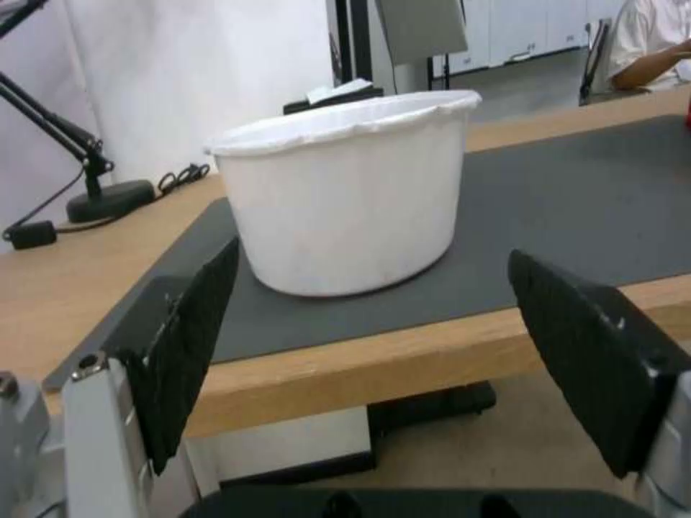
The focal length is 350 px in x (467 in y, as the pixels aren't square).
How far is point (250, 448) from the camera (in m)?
1.04
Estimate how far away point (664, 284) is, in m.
0.23
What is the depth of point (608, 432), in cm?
8.1
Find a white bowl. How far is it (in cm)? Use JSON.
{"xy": [344, 191], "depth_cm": 22.3}
